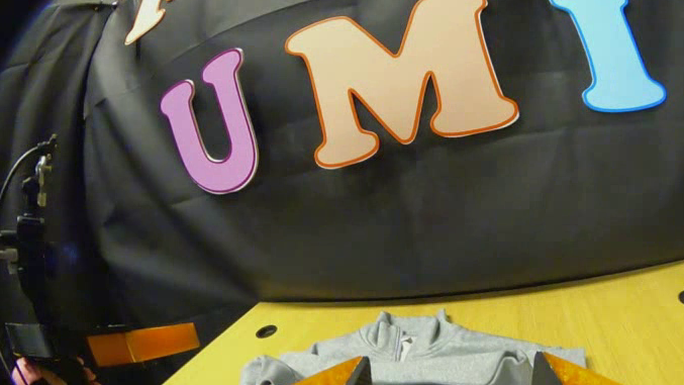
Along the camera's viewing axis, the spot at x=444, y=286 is 55 cm out.
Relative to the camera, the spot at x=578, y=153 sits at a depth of 42 cm.
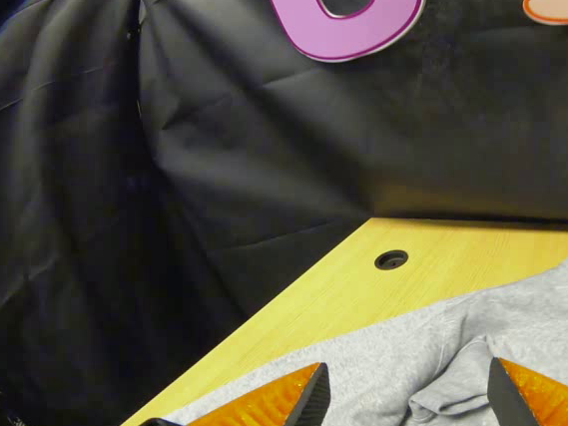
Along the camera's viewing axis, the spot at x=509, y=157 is 34 cm out.
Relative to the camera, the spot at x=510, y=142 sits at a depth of 33 cm.
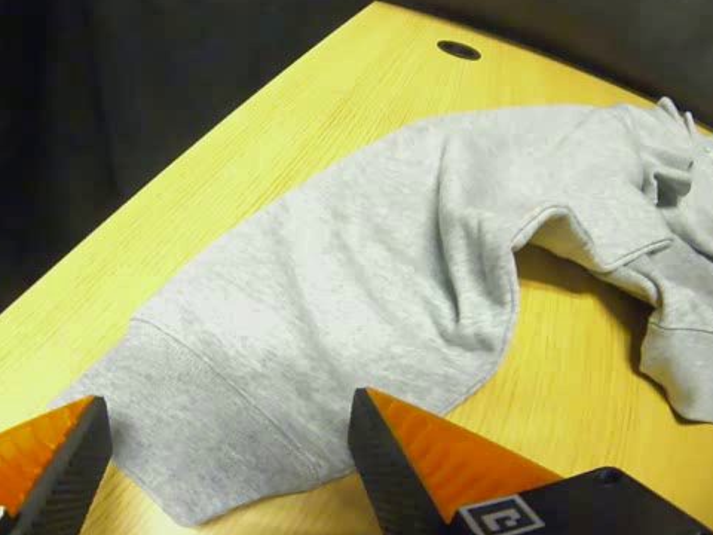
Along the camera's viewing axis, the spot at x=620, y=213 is 27 cm out.
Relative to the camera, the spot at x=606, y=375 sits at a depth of 22 cm.
